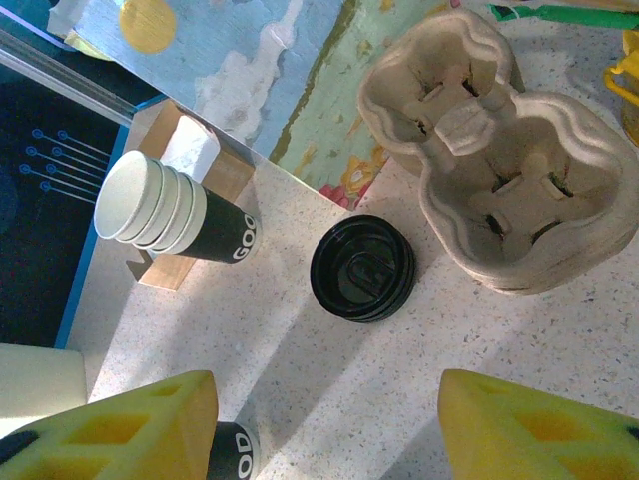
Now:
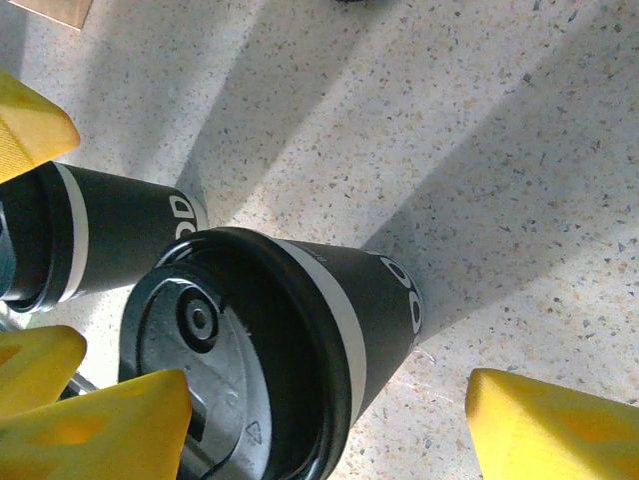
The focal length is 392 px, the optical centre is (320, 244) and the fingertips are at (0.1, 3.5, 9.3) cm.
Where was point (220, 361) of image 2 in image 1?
out of view
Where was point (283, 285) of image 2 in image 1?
out of view
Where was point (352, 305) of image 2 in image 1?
out of view
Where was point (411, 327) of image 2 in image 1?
out of view
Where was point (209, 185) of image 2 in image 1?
[262, 421]
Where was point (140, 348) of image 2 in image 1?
out of view
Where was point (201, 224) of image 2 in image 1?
[255, 454]
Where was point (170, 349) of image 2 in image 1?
out of view
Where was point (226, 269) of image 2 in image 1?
out of view
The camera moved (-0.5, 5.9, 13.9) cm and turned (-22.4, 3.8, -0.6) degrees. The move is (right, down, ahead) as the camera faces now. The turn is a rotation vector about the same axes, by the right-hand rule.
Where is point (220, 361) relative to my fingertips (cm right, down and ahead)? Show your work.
In image 1: out of view, so can't triangulate
Depth by eye ≈ 10.5 cm
Right of the camera = (x - centre x) × depth / focal length = (220 - 320) × 10.5 / 392 = -2.7 cm
Down from the camera = (y - centre y) × depth / focal length = (361 - 244) × 10.5 / 392 = 3.1 cm
Offset = (right, down, depth) - fingertips = (-2.7, 3.1, 10.5) - (0.1, 3.5, 9.3) = (-2.8, -0.4, 1.2) cm
Would the fingertips close on that exact spot? maybe
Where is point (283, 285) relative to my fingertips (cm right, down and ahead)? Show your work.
In image 1: out of view, so can't triangulate
Depth by eye ≈ 10.5 cm
Right of the camera = (x - centre x) × depth / focal length = (283 - 320) × 10.5 / 392 = -1.0 cm
Down from the camera = (y - centre y) × depth / focal length = (285 - 244) × 10.5 / 392 = 1.1 cm
Offset = (right, down, depth) - fingertips = (-1.0, 1.1, 10.5) - (0.1, 3.5, 9.3) = (-1.1, -2.4, 1.2) cm
Would the fingertips close on that exact spot? no
